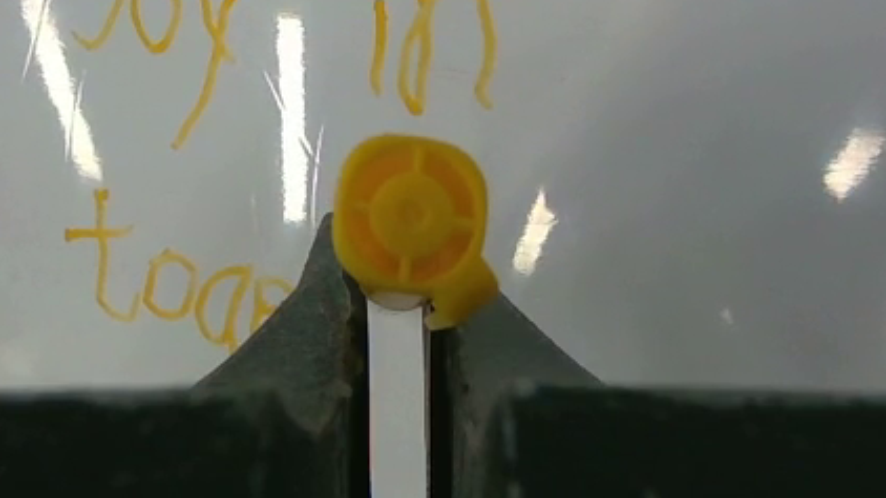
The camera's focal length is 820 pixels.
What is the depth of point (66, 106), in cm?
25.0
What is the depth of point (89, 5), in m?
0.239
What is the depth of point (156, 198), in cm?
24.5
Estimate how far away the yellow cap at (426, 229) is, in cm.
7.5
